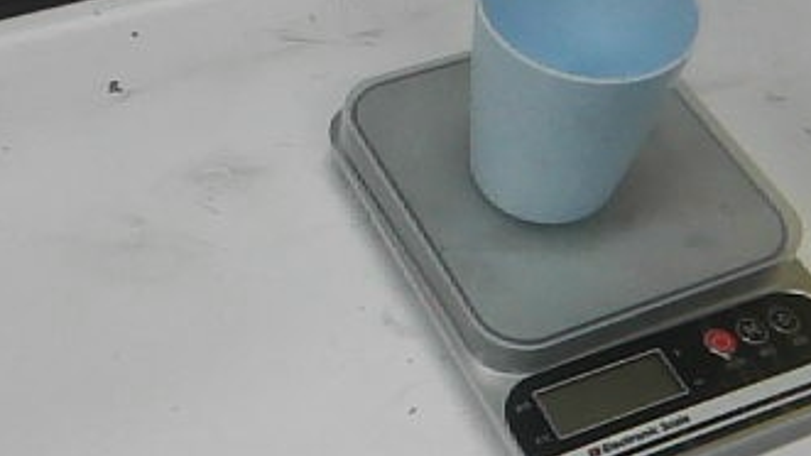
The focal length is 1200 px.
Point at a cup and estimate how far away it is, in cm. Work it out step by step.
Location: (586, 18)
Endpoints: (472, 67), (670, 88)
Size in pixels = √((670 − 472)² + (88 − 67)²) = 199 px
Actual size ≈ 6.5 cm
Depth = focal length × actual size ÷ size in pixels = 1200 × 6.5 ÷ 199 = 39.2 cm
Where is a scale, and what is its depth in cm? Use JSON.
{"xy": [645, 344], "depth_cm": 44.4}
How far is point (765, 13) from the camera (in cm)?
59.5
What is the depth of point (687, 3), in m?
0.40
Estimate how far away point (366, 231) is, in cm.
49.5
